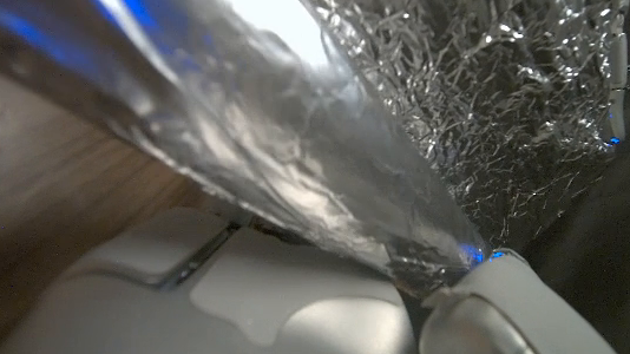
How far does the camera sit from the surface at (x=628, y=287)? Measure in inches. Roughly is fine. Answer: 14 inches.
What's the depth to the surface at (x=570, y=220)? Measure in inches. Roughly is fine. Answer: 19 inches.
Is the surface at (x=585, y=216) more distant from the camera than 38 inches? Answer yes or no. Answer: No.
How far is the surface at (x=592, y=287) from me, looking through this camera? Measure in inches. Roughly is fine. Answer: 15 inches.
